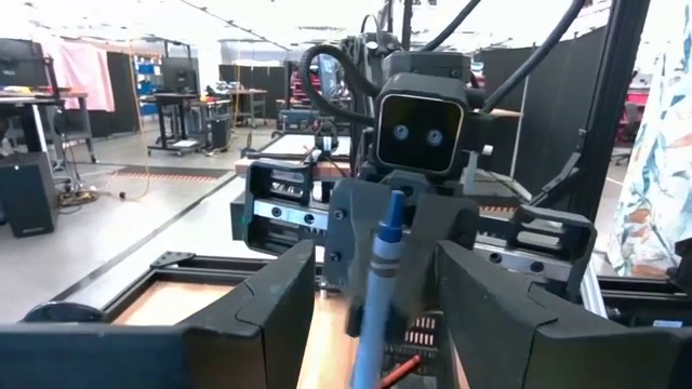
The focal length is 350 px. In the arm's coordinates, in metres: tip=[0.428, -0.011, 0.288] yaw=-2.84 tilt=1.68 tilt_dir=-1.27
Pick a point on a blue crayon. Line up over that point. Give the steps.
Blue crayon: pixel (380, 276)
Spot straight below the gripper: (377, 315)
Gap right in the image ~ 0.001 m
Gap up in the image ~ 0.011 m
Image right, in the arm's axes = (cos(yaw), sin(yaw)) = (cos(-2.84), sin(-2.84)) = (-0.955, -0.297)
Image up, in the arm's axes = (-sin(yaw), cos(yaw)) = (0.297, -0.955)
Move = gap right * image right + gap up * image up = 0.001 * (-0.955, -0.297) + 0.011 * (0.297, -0.955) = (0.002, -0.011) m
New position = tip + move = (0.428, -0.011) + (0.002, -0.011) = (0.430, -0.022) m
Distance to move = sqrt(0.002**2 + (-0.011)**2) = 0.011 m
Lined up before moving (within 0.02 m)? 0.011 < 0.02, so yes
